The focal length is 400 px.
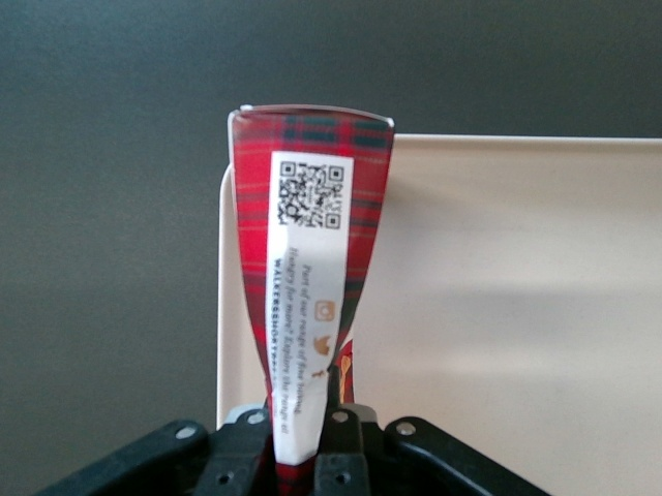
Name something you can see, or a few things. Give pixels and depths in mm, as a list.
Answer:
- tray (518, 310): 223 mm
- box (311, 269): 94 mm

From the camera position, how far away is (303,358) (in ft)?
0.315

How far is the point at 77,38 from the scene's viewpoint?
0.752 ft

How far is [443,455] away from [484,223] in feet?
0.506

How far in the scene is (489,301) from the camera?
22.3 centimetres

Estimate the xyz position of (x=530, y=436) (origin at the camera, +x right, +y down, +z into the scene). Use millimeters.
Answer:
(109, 102, 221)

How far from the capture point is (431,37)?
0.226 metres

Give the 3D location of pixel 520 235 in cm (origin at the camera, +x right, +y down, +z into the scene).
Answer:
(10.4, -1.0, 22.3)

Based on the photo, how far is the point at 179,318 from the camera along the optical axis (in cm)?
22.6

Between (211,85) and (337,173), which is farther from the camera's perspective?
(211,85)

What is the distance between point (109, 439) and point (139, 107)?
189mm

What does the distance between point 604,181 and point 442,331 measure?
12.4 centimetres

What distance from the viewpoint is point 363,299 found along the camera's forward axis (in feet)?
0.732

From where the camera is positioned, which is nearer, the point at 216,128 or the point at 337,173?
the point at 337,173

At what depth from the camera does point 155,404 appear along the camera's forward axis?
225 mm

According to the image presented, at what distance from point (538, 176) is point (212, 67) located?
19.4 cm

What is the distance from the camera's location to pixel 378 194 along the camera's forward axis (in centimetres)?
9.9
